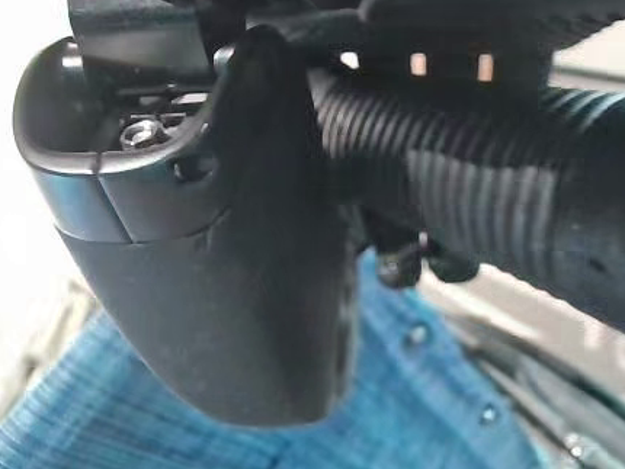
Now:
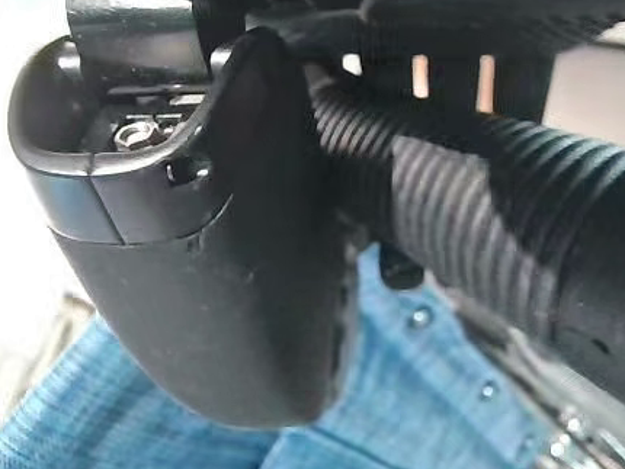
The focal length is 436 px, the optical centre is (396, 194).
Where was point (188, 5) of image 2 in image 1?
moved
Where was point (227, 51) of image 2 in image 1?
on the gripper
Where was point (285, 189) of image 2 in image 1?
on the gripper
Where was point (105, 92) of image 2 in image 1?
on the gripper
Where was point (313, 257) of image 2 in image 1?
on the gripper
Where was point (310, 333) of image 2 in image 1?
on the gripper
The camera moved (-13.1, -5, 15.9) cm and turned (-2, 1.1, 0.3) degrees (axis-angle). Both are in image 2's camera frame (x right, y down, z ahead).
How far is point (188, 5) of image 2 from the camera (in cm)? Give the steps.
Match in image 1: it moved, so can't triangulate
Estimated depth ≈ 5.7 cm
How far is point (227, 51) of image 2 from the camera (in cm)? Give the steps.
Match in image 1: it moves with the camera, so can't triangulate
Estimated depth ≈ 6.2 cm
